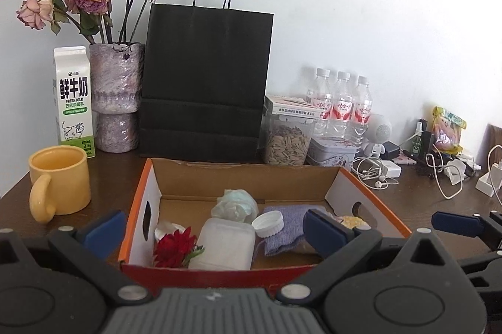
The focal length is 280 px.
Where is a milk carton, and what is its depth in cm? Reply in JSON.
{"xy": [70, 61], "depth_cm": 47.1}
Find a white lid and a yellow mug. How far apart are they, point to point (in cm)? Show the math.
White lid: at (267, 224), depth ≈ 32.5 cm
Yellow mug: at (60, 179), depth ≈ 33.6 cm
Gap in the image plane ≈ 28.0 cm
Depth gap = 33.6 - 32.5 = 1.1 cm
Total distance = √(gap in the image plane² + depth gap²) = √(28.0² + 1.1²) = 28.0 cm
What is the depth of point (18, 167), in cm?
70.3
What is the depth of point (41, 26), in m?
0.403
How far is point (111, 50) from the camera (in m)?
0.500
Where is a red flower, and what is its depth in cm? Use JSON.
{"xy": [172, 250], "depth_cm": 26.4}
